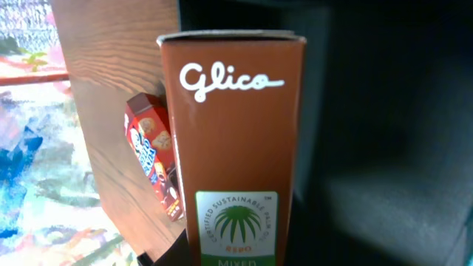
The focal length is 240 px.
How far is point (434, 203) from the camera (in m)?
0.119
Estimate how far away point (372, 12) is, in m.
0.118
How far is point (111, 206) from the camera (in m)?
0.697
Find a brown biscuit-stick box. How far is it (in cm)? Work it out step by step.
Position in the image: (146, 119)
Endpoints: (141, 93), (158, 198)
Apparent span = √((158 − 141)² + (198 − 93)²) = 106 px
Actual span ≈ 12.8 cm
Distance = focal length × actual span / apparent span = 240 × 12.8 / 106 = 29.0 cm
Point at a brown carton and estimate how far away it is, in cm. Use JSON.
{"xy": [233, 69], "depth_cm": 5.0}
